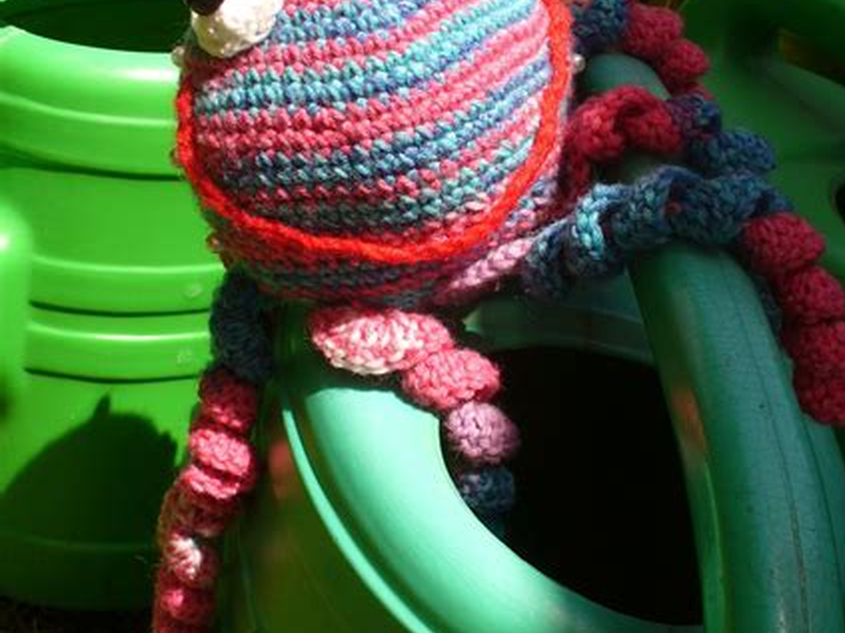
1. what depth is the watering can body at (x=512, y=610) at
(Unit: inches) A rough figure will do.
31in
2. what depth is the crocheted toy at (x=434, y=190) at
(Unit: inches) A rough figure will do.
32in
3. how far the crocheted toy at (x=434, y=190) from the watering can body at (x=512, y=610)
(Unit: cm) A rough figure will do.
16cm
